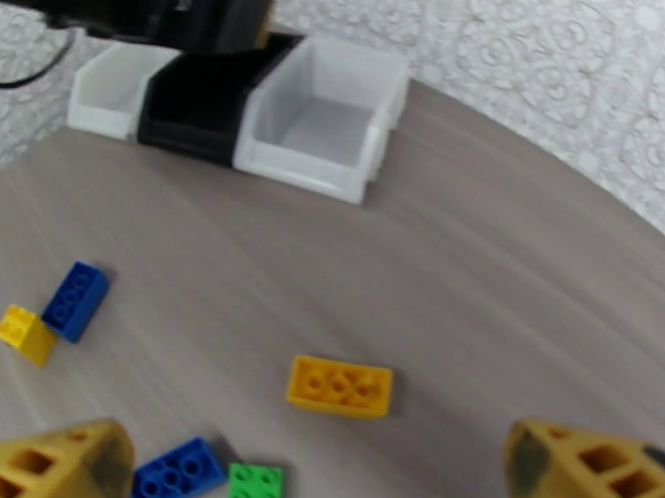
Input: When the blue brick at (177, 475) and the small yellow cube at (24, 333) are slid together sideways, which edge of the blue brick at (177, 475) makes contact, right or left?
Output: Left.
Input: To shrink the gap between the yellow brick at (340, 386) and the blue brick at (177, 475), which way in the picture should the yellow brick at (340, 386) be slid, left or right?
Output: Left.
Input: To move the view from the yellow brick at (340, 386) over to the small yellow cube at (24, 333), should the frame pan right or left?
Output: Left.
